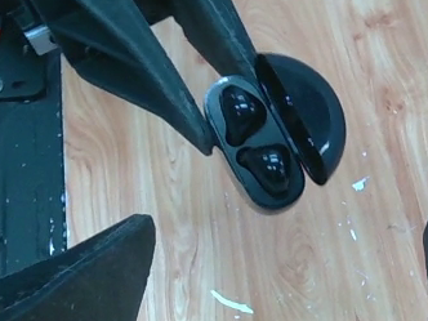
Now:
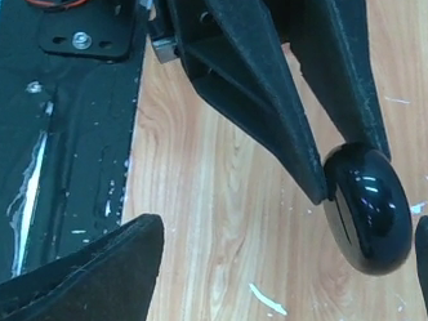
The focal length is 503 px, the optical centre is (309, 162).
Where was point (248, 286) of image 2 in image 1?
[209, 294]
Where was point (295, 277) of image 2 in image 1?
[255, 275]
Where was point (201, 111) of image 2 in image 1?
[131, 132]
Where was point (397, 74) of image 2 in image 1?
[316, 62]
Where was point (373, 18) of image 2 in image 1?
[282, 15]
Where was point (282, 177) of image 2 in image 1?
[224, 180]
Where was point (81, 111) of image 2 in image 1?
[5, 155]
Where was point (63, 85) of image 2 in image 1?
out of view
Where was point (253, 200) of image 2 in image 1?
[198, 209]
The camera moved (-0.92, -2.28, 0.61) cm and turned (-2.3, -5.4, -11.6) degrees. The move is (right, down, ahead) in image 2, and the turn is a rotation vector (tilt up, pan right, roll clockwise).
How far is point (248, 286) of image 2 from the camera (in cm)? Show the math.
In image 1: (209, 294)
Lens distortion: small
With the camera's turn undone = (209, 294) rotated by (2.3, 5.4, 11.6) degrees = (236, 253)
Parallax in y = 253 - 286 = -33 px
Pixels from centre = 253 - 162 = 91 px
Depth = (focal length * move down - pixels from centre * move ahead) / parallax = (503 * (-2.28) - 91 * 0.61) / (-33) = (-1146.84 - 55.51) / (-33) = -1202.35 / (-33) = 36.4 cm
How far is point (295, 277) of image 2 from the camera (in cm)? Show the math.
In image 1: (255, 275)
Lens distortion: small
With the camera's turn undone = (255, 275) rotated by (2.3, 5.4, 11.6) degrees = (283, 245)
Parallax in y = 245 - 277 = -32 px
Pixels from centre = 245 - 162 = 83 px
Depth = (focal length * move down - pixels from centre * move ahead) / parallax = (503 * (-2.28) - 83 * 0.61) / (-32) = (-1146.84 - 50.63) / (-32) = -1197.47 / (-32) = 37.4 cm
